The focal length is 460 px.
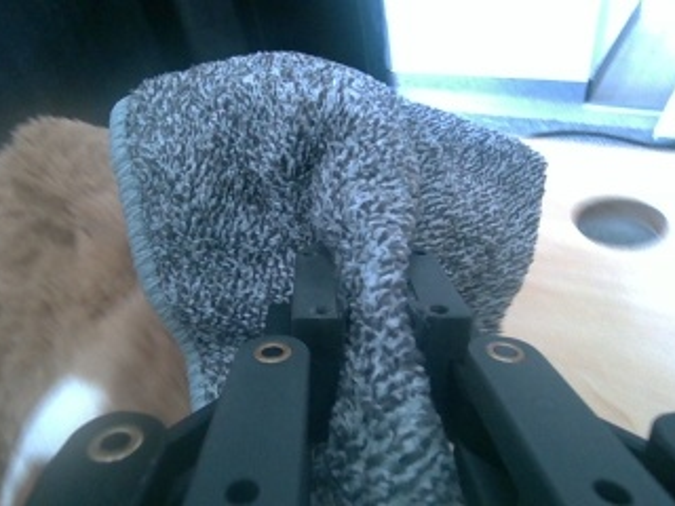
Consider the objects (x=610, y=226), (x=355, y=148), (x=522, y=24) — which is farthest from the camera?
(x=522, y=24)

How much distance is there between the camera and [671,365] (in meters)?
0.216

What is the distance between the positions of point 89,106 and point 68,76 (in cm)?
8.3

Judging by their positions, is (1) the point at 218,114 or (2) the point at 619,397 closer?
(1) the point at 218,114

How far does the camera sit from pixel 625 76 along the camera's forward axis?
1569 millimetres

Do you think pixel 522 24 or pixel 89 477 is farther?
pixel 522 24

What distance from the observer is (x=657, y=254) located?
10.43 inches

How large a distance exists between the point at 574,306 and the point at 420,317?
206 mm

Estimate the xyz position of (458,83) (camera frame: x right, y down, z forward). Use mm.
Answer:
(450, -632, 1716)

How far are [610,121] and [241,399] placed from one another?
167.8 cm

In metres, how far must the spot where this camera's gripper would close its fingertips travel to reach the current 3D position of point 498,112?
1.634

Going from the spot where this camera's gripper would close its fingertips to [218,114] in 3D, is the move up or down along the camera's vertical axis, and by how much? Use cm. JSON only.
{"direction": "up", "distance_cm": 3.8}

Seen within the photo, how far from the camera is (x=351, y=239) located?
0.296ft

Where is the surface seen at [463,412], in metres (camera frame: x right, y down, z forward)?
(0.020, 0.025, 0.072)

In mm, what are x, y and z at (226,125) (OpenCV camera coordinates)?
(-26, -29, 105)

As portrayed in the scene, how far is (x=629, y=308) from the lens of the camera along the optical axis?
24.2 cm

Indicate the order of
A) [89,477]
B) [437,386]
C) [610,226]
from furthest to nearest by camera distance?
[610,226] → [437,386] → [89,477]

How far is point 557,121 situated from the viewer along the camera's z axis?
149.3 cm

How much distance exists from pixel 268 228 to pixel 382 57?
1840 millimetres

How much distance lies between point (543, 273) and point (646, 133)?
1385 millimetres

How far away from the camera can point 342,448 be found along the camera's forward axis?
7.4cm

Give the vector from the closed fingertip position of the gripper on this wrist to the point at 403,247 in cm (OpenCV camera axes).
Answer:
(0.8, -0.7, -2.3)

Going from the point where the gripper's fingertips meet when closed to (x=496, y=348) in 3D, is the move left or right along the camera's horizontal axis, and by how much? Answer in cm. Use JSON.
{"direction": "right", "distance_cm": 2.1}

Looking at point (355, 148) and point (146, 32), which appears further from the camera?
point (146, 32)

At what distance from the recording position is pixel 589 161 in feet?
1.116

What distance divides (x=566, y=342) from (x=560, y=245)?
0.073m

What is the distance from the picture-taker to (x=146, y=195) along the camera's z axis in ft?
0.344
